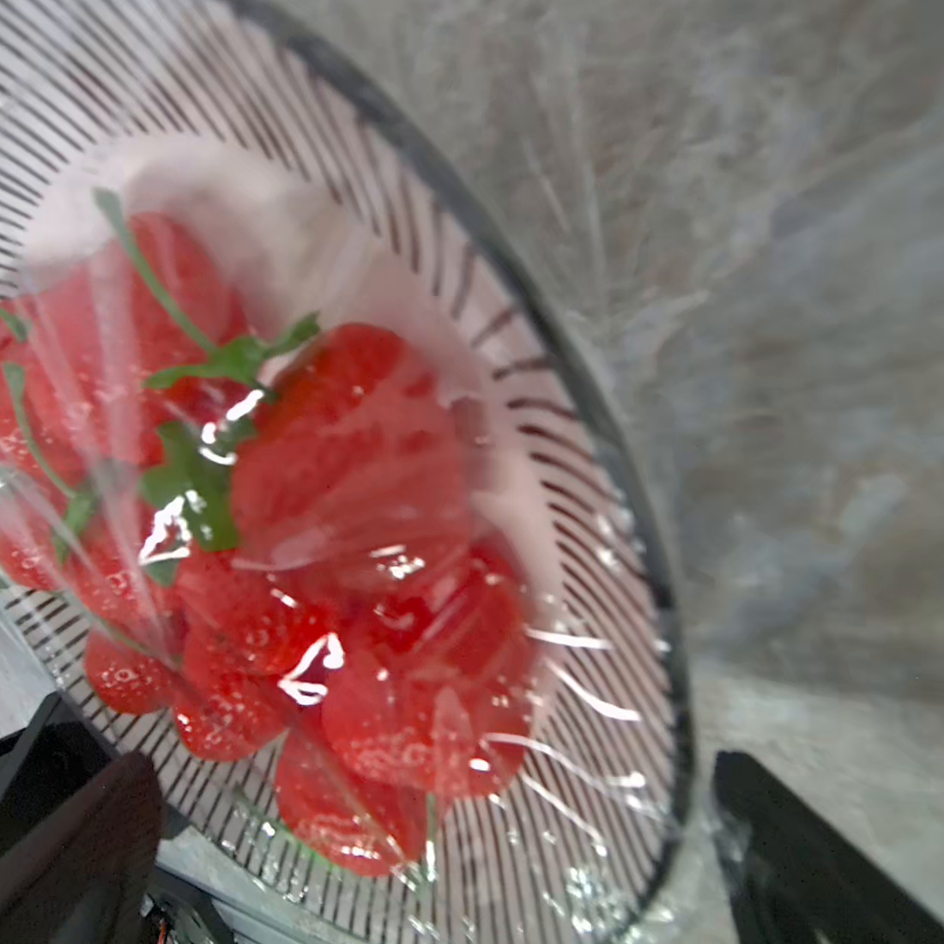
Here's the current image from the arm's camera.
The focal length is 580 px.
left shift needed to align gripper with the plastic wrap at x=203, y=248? Yes.
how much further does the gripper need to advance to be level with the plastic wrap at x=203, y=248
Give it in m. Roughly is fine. About 0.05 m.
